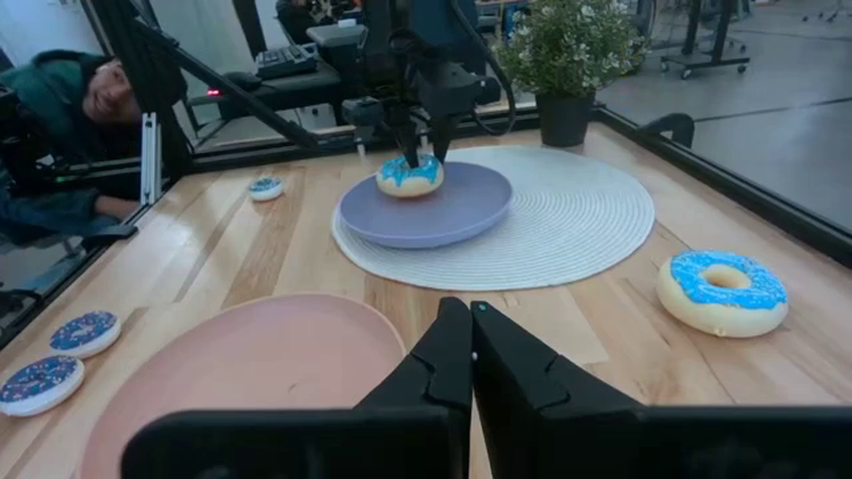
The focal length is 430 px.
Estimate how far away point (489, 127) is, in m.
0.744
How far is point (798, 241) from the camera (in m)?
0.391
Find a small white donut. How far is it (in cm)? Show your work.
Pixel: (404, 181)
Opposite edges: (377, 181), (442, 172)
Apparent size = sqrt((442 - 377)**2 + (181 - 172)**2) = 66 px
Physical size ~ 7.8 cm
Depth = focal length * physical size / apparent size = 430 * 7.8 / 66 = 50.8 cm
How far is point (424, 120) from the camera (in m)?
0.514
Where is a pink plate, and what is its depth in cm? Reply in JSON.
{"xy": [294, 351], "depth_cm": 32.6}
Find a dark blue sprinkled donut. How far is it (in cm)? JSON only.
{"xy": [84, 327], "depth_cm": 36.5}
